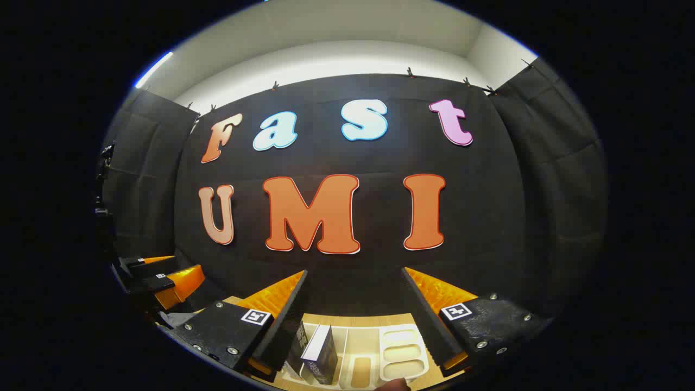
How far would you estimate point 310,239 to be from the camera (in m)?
0.604

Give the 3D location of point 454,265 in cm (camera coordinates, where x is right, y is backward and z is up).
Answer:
(42.5, -56.0, -30.1)

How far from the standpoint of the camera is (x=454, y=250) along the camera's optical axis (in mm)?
563

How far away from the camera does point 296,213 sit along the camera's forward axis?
1.995ft

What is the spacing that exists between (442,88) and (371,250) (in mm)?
928

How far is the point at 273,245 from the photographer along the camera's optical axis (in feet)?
2.034

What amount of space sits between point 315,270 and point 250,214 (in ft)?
1.199

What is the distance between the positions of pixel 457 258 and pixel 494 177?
1.401 feet

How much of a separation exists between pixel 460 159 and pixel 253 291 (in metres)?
1.133

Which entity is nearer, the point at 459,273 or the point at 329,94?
the point at 459,273

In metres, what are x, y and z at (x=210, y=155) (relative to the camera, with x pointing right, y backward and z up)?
(-0.724, -0.682, 0.261)

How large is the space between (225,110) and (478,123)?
1362 mm

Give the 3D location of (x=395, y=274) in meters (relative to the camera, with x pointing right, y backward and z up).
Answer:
(0.175, -0.584, -0.318)

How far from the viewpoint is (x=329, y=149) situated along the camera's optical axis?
24.38 inches

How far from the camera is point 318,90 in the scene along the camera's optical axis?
2.169 feet

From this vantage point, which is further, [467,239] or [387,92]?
[387,92]

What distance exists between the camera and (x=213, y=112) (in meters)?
0.717

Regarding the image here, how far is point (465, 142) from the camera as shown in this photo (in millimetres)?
587

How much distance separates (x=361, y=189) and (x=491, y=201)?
0.567 meters

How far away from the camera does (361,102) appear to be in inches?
24.84
